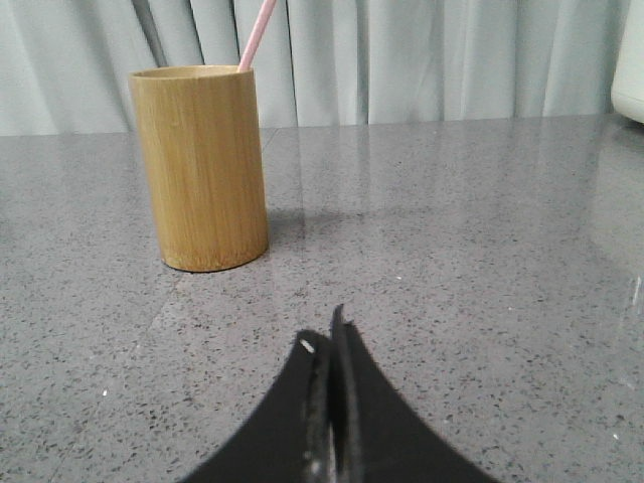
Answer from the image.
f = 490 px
Input: Measure the width of the wooden cylinder at (195, 110) from the image. No need to be exact. Reply in plain English.
Output: The wooden cylinder at (195, 110) is roughly 3 inches across.
Input: What's the real length of the wooden cylinder at (195, 110), longest dimension? No need to be exact. Reply in plain English.
Output: The physical length of the wooden cylinder at (195, 110) comes to roughly 6 inches.
Input: Depth of the wooden cylinder at (195, 110) from the viewer? No need to be exact. Reply in plain English.
Output: The depth of the wooden cylinder at (195, 110) is 12 inches.
